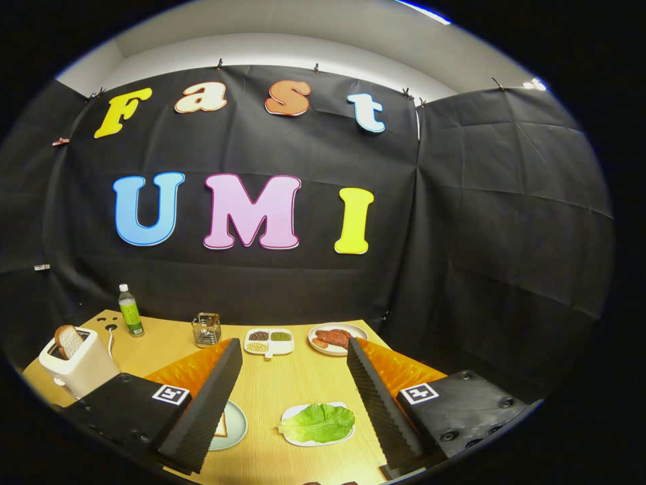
How far from the camera would you say the light wooden worktop near (273, 384) is (cm)?
About 41.6 cm
From where the camera sits, does the point at (207, 251) lie nearer than the green-labelled plastic bottle near (129, 310)?
No
I'd like to know how much farther the point at (332, 104) is than the point at (170, 235) from where the camera is. Use cm.
About 17.0 cm
How far from the camera would you say the point at (455, 363) is (cm)?
About 70.4 cm
Let me know the depth of the point at (402, 133). Use cm.
About 98.8 cm
